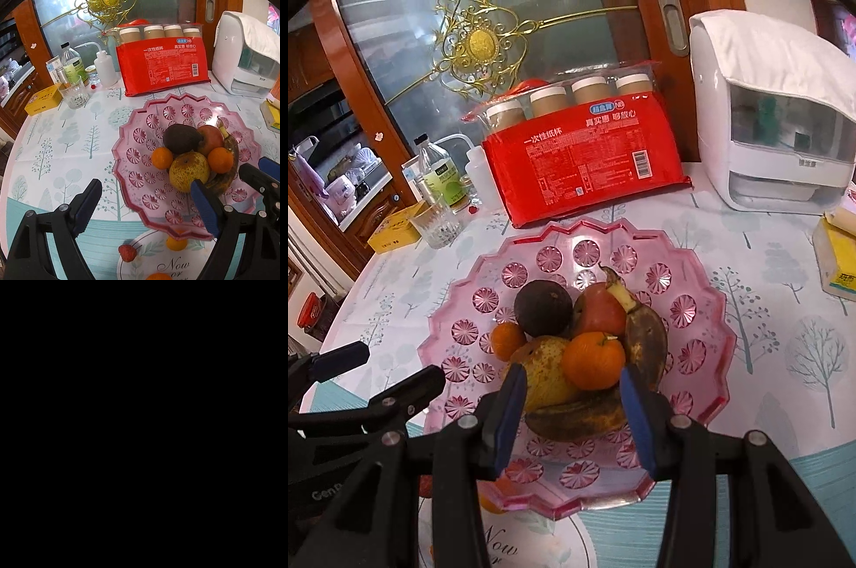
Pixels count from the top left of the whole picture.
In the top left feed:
What's the z-distance of the pink fruit plate @ [136, 137] from the camera? Report lengths in millimeters.
Depth: 244 millimetres.
Find the depth of the apple @ [210, 138]. Report lengths in millimeters.
Somewhere near 211 millimetres.
distance from camera to the pear @ [188, 171]? Report lengths in millimeters.
It's 185 millimetres away.
Okay, the surface at [37, 103] versus the avocado @ [179, 138]: which one's closer to the camera?
The avocado @ [179, 138].
